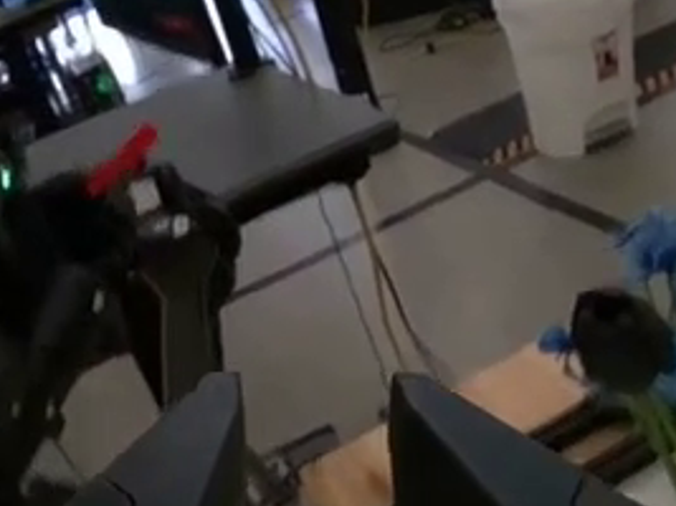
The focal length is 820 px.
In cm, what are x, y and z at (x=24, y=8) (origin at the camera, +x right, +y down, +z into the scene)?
(-128.8, -100.0, 324.6)

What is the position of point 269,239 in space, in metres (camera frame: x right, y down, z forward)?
(-0.265, -0.052, 3.070)

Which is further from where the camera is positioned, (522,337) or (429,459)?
(522,337)

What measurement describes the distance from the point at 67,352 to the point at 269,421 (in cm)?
180.8

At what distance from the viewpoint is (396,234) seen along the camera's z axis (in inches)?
112.09

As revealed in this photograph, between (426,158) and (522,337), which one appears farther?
(426,158)

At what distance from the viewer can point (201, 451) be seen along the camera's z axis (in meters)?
0.079

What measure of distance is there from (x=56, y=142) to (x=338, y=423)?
1013 millimetres

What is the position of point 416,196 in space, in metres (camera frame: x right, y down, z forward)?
(0.272, -0.206, 3.048)

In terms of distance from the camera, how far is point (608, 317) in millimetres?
298

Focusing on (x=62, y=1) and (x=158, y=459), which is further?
(x=62, y=1)

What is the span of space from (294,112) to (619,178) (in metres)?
1.851

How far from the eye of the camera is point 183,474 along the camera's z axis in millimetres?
73

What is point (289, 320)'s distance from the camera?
8.347ft

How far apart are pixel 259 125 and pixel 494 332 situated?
4.109 ft

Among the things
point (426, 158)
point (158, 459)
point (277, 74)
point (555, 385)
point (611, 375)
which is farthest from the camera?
point (426, 158)

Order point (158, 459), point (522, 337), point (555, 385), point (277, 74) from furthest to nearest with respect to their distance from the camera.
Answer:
point (522, 337), point (277, 74), point (555, 385), point (158, 459)

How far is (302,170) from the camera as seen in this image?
3.282 ft

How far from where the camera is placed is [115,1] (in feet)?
3.695

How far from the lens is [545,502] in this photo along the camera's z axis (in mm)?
72

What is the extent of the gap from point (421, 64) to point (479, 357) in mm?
2450

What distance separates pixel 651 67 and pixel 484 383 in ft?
9.773

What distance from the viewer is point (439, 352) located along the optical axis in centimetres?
221.8
